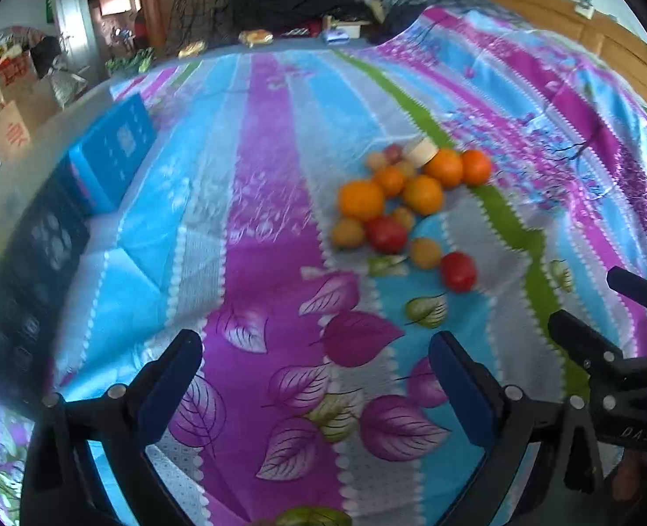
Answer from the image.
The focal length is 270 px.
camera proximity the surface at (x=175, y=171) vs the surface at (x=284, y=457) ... the surface at (x=284, y=457)
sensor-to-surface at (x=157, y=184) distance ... 24.0cm
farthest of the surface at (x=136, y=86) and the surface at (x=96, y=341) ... the surface at (x=136, y=86)
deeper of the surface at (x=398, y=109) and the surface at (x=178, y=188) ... the surface at (x=398, y=109)
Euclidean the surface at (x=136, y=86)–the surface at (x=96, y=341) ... 80.4cm
